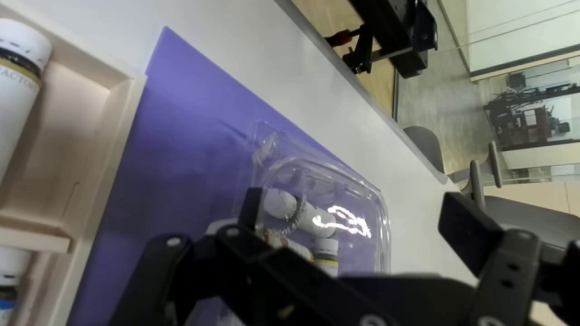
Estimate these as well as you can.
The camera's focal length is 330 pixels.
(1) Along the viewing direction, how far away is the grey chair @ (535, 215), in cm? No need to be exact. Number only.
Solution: 146
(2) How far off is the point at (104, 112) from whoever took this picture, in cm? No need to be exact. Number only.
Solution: 18
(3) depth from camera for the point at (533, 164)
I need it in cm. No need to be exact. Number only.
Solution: 540
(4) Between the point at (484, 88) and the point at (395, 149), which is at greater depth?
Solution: point at (484, 88)
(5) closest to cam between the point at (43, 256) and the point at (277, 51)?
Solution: point at (43, 256)
